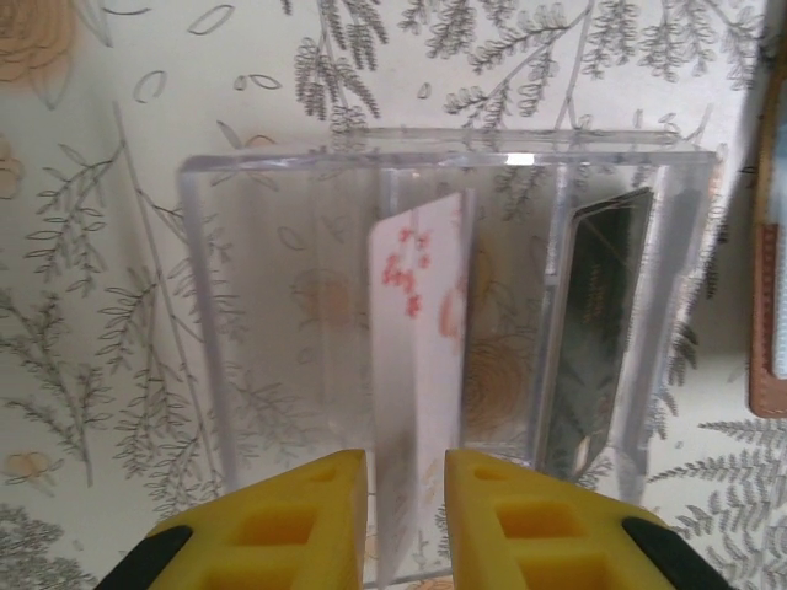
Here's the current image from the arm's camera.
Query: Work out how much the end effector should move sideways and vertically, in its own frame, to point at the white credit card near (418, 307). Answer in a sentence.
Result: Shift 0.2 cm to the right and 2.7 cm up.
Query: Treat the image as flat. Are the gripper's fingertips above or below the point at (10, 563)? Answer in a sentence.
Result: In the image, the gripper's fingertips are above the point at (10, 563).
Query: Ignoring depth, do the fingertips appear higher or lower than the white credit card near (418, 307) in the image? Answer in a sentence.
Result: The fingertips are lower in the image.
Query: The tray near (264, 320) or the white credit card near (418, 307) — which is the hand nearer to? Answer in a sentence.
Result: My pick is the white credit card.
